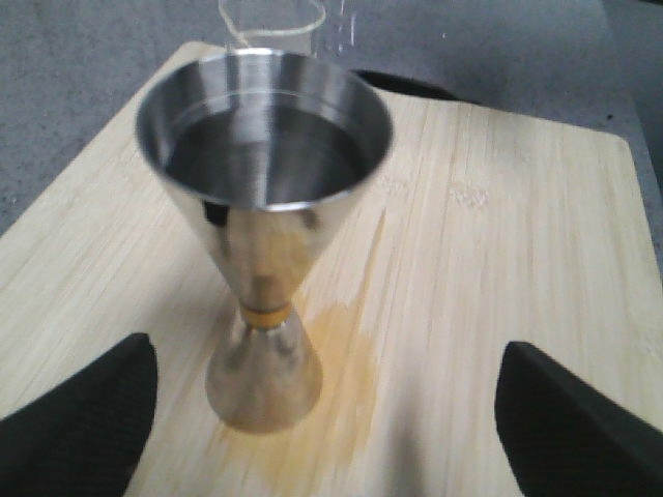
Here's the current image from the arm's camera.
Depth estimate for pixel (66, 20), please. Answer in a sentence. -> Along the camera's viewing axis, pixel (66, 20) is 36.1 cm out.
How far is pixel (377, 403) away from the yellowish wet stain located at (342, 353)? Answer in a sentence. -> The segment joining pixel (377, 403) and the yellowish wet stain located at (342, 353) has a length of 2.2 cm.
